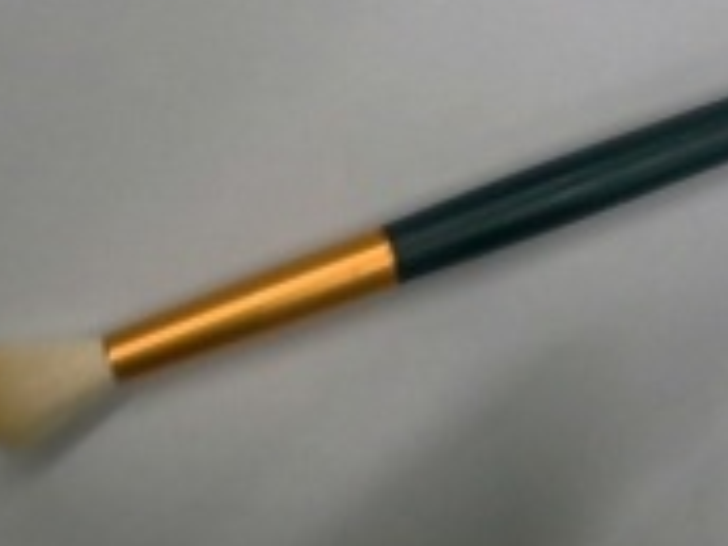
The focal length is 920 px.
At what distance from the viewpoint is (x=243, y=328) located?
0.365 feet

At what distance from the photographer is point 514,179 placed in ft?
0.386

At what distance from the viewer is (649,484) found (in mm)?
123

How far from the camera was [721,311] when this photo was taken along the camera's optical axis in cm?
12.4

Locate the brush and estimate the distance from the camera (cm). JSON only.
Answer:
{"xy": [514, 222], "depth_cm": 11.6}

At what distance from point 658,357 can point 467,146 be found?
0.036m

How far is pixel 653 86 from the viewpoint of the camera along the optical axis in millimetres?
122

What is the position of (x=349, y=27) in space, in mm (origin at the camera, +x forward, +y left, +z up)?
(117, 2, 30)

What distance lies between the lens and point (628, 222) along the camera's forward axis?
122 mm

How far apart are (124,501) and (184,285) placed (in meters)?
0.029

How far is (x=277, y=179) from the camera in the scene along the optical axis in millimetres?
116

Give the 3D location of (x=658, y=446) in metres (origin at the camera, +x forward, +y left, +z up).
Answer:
(0.123, -0.037, -0.022)

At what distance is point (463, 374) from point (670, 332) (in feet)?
0.088

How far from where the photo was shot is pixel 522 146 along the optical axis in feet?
0.394

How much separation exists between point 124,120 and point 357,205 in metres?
0.031
